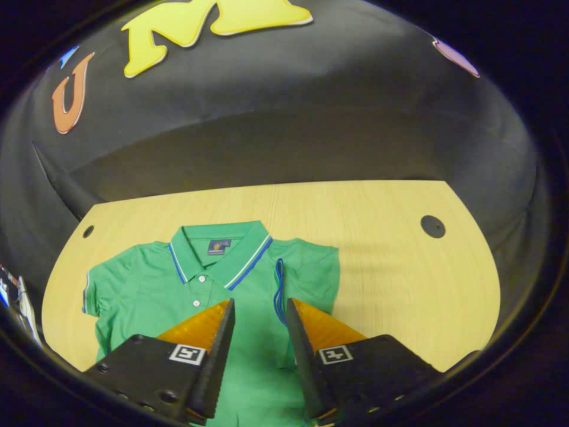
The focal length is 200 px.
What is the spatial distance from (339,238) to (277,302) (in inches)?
5.50

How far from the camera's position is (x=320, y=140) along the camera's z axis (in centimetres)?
29.3

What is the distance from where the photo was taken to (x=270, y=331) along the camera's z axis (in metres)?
0.179

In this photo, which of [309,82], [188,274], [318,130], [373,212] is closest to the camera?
[309,82]

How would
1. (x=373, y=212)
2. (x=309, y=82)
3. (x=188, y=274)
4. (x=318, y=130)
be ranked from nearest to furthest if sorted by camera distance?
(x=309, y=82) → (x=188, y=274) → (x=318, y=130) → (x=373, y=212)

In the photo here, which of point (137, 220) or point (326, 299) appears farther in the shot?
point (137, 220)

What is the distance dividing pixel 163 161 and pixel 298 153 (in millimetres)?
273

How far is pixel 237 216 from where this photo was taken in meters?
0.334

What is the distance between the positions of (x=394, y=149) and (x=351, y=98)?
5.60 inches

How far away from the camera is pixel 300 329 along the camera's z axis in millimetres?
91

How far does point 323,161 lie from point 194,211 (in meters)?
0.278

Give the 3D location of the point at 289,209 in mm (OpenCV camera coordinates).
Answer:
(9, -9, 335)

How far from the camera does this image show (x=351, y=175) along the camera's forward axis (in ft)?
1.195

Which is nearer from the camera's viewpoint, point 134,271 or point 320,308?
point 320,308

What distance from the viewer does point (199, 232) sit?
11.99 inches

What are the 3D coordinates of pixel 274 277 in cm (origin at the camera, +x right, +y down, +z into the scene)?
(-1.1, 9.6, 23.8)

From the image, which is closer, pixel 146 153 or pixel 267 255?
pixel 267 255

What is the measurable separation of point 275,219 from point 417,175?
1.119 feet

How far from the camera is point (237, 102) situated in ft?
0.753

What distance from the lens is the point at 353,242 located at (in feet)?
0.879

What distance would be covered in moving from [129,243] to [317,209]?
393 millimetres

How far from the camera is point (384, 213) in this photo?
30.4 cm

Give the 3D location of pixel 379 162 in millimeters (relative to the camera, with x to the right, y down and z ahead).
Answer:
(190, -112, 327)
